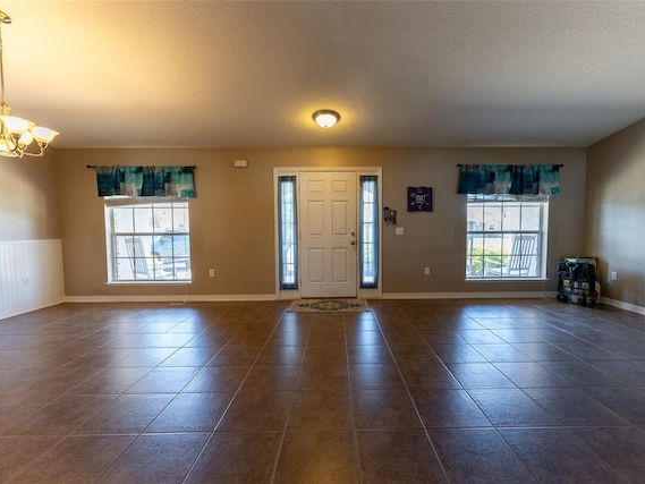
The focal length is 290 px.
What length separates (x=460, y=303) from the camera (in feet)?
13.7

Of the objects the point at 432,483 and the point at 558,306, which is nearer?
the point at 432,483

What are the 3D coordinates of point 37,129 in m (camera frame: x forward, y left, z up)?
(2.53, 2.32, 0.92)

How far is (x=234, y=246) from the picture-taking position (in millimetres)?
4665

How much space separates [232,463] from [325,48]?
9.49ft

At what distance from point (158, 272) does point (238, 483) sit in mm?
4202

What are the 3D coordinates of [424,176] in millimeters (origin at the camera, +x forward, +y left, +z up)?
(4497, -1606, 1027)

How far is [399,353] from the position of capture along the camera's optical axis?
8.40ft

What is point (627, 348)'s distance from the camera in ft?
8.20

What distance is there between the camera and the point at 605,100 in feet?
10.2

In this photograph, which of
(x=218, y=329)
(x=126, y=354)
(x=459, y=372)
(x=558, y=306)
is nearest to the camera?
(x=459, y=372)

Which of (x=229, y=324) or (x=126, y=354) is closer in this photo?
(x=126, y=354)

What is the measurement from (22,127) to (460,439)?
3.61m

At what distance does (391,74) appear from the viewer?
2737 mm

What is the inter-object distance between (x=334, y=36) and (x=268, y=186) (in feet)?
8.42

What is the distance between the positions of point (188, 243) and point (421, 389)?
3998mm

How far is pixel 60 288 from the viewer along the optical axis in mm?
4679

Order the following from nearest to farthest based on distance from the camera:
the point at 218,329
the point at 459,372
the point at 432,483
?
the point at 432,483
the point at 459,372
the point at 218,329

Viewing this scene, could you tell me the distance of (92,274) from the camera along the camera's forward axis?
4721 millimetres

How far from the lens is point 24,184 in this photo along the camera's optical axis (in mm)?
4195

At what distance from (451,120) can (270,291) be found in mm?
3529

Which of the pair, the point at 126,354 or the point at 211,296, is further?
the point at 211,296

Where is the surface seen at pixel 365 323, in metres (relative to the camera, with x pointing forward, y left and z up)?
(3.41, -0.51, -0.96)
